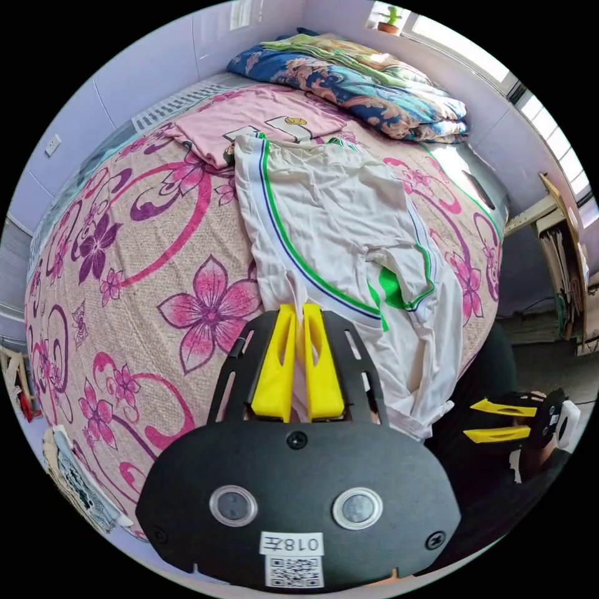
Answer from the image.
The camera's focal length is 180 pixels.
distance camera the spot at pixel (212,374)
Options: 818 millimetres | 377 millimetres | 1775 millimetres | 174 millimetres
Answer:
174 millimetres
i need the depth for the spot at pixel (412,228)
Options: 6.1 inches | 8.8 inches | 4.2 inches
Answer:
8.8 inches
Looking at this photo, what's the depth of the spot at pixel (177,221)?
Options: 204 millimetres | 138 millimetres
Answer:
204 millimetres
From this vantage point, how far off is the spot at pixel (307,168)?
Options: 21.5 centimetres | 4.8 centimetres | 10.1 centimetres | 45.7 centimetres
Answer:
21.5 centimetres
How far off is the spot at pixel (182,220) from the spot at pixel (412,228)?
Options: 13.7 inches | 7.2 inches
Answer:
13.7 inches
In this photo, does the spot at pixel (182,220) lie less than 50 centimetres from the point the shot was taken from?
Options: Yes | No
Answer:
Yes
